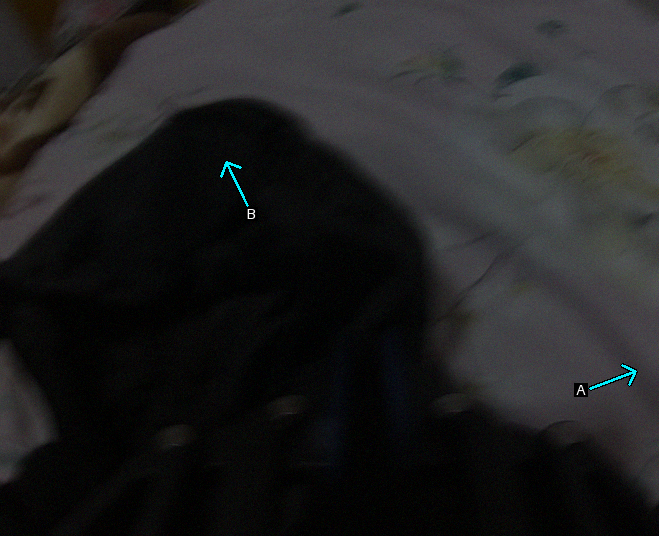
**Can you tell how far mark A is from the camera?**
13.1 cm

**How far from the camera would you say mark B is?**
24.3 cm

